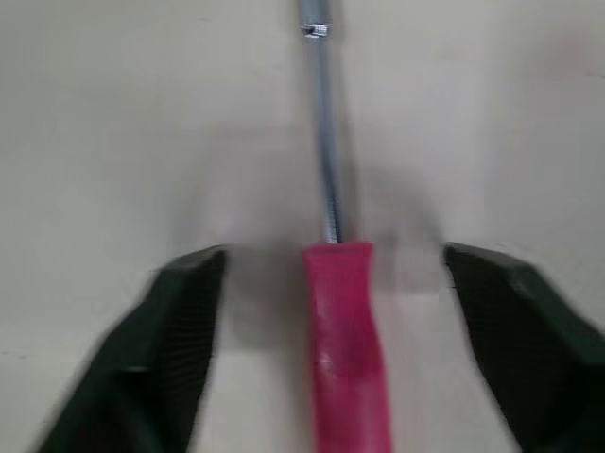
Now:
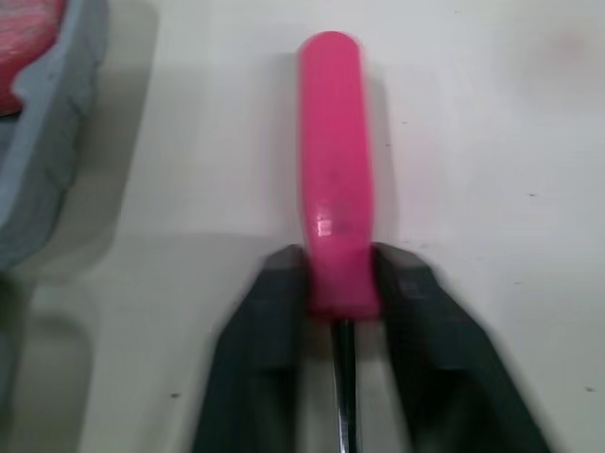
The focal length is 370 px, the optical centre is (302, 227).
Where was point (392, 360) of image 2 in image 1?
on the gripper
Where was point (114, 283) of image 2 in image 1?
out of view
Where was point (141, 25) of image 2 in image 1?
out of view
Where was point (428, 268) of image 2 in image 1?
on the gripper
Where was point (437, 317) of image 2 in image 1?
on the gripper
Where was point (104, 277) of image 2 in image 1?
out of view
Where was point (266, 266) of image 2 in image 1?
on the gripper
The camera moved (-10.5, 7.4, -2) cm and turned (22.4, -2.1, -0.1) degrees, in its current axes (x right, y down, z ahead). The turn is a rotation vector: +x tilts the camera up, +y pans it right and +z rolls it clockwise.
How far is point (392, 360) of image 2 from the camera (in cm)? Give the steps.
Same point in image 1: it moves with the camera, so can't triangulate
Depth ≈ 7.9 cm
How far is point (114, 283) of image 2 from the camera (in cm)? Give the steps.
Same point in image 1: out of view, so can't triangulate
Depth ≈ 10.3 cm
